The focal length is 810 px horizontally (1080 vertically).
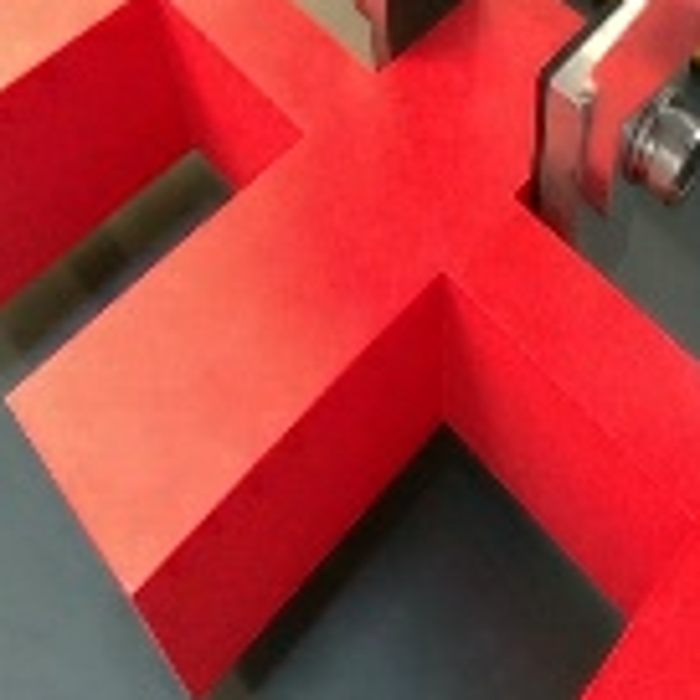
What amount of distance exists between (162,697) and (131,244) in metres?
0.077

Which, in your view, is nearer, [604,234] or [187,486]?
[187,486]

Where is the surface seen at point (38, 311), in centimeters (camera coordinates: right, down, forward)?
(-6.4, -0.6, 17.5)

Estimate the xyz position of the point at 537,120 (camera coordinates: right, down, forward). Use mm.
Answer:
(31, -28, 129)

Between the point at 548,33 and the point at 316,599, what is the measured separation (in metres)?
0.090

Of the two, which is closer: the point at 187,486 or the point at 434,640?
the point at 187,486

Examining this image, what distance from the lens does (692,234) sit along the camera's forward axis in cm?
16.9

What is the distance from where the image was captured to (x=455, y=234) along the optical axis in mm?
130

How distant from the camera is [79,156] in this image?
176 mm

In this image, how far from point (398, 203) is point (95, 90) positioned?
7.2cm

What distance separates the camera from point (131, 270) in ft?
0.583

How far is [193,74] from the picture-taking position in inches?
6.86

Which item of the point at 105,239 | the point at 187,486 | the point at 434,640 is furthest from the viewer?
the point at 105,239

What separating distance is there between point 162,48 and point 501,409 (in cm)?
9.6

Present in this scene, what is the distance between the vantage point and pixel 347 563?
0.468 feet

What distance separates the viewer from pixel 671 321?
0.159 m

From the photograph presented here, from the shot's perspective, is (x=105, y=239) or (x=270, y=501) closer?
(x=270, y=501)

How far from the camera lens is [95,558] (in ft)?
0.487

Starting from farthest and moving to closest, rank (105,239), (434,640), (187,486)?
(105,239), (434,640), (187,486)

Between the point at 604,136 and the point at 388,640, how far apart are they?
0.234 feet

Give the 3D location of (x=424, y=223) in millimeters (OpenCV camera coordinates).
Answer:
(13, -16, 132)

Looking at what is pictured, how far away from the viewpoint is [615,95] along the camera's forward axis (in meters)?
0.117

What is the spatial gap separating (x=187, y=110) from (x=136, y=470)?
0.088 m
